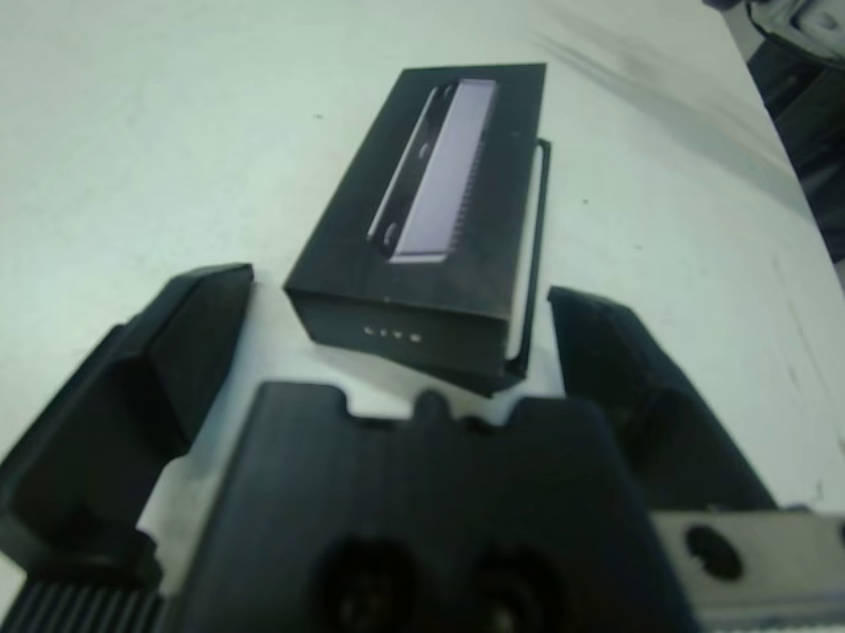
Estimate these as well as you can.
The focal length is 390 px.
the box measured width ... 55 mm
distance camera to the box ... 96 mm
